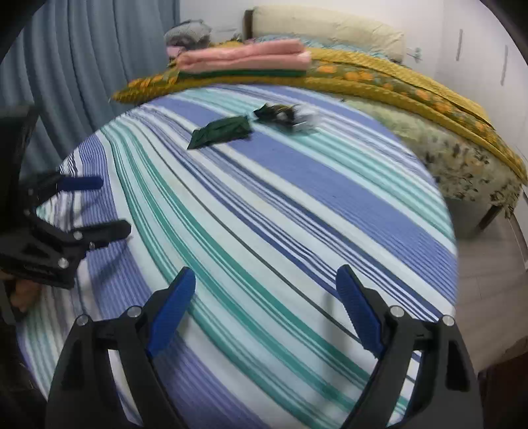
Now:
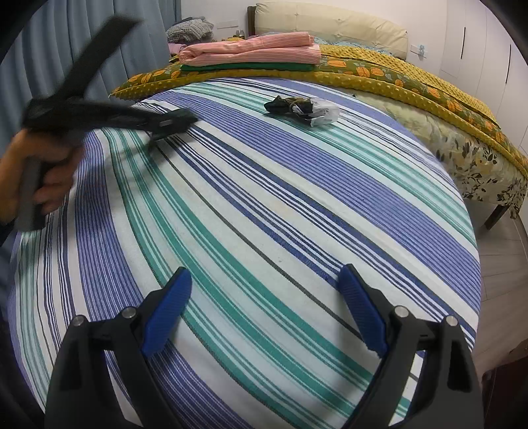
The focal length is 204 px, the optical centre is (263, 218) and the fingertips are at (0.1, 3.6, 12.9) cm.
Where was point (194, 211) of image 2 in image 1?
[190, 210]
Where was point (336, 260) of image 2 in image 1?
[320, 259]
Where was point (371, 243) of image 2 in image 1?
[354, 245]
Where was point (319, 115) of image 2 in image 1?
[302, 121]
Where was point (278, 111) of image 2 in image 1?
[266, 117]
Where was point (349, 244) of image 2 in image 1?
[331, 244]
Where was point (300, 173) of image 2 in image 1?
[286, 177]
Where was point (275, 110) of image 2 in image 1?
[263, 117]
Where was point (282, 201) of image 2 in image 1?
[268, 203]
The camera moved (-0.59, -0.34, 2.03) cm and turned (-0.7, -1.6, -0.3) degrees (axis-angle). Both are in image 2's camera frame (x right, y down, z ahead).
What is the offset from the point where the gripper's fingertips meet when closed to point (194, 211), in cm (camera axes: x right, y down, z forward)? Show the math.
Match in image 1: (190, 210)
Lens distortion: small
Without the rotation = (190, 210) rotated by (0.7, 1.6, 0.3) degrees = (196, 207)
Disparity in y = 207 - 211 = -4 px, too small to triangulate
Estimated depth ≈ 15.1 cm
Right of the camera ≈ -5.3 cm
Down from the camera ≈ -0.5 cm
From the fingertips = (right, down, depth) - fingertips = (-5.3, -0.5, 15.1) - (0.1, 3.6, 12.9) = (-5.4, -4.1, 2.2) cm
Would closing now pinch that exact spot? no
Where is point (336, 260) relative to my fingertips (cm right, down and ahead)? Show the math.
Match in image 1: (320, 259)
Lens distortion: too large to triangulate
Estimated depth ≈ 12.4 cm
Right of the camera ≈ 4.7 cm
Down from the camera ≈ 2.7 cm
From the fingertips = (right, down, depth) - fingertips = (4.7, 2.7, 12.4) - (0.1, 3.6, 12.9) = (4.6, -0.9, -0.5) cm
Would closing now pinch that exact spot? maybe
